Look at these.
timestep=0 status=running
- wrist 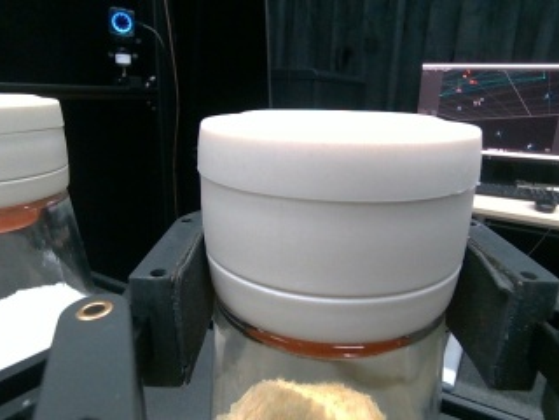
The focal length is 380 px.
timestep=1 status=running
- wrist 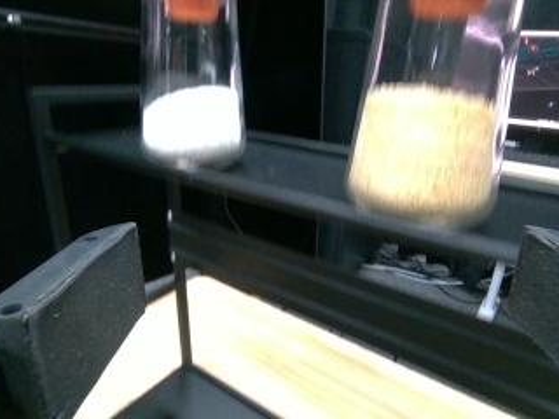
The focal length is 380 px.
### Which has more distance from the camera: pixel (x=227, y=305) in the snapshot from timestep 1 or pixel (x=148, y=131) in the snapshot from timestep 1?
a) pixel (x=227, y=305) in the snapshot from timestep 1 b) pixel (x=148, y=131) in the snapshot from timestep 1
a)

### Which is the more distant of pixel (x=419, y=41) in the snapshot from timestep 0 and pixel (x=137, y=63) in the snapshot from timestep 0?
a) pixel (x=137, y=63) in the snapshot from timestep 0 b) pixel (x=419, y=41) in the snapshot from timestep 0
b)

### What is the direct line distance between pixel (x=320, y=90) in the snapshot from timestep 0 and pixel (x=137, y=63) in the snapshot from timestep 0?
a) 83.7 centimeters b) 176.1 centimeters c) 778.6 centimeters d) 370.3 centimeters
a)

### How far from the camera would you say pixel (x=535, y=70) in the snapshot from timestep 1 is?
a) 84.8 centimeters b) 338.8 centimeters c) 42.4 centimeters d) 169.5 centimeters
d)

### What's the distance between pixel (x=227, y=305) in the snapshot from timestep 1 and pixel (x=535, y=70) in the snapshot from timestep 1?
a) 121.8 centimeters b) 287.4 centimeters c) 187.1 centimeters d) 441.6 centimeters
c)

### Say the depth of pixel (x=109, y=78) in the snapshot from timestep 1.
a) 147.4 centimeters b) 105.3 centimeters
b)

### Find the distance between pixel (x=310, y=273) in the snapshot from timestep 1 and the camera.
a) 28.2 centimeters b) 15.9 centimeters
a)

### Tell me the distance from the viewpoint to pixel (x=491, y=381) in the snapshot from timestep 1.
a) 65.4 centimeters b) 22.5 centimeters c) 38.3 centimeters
b)

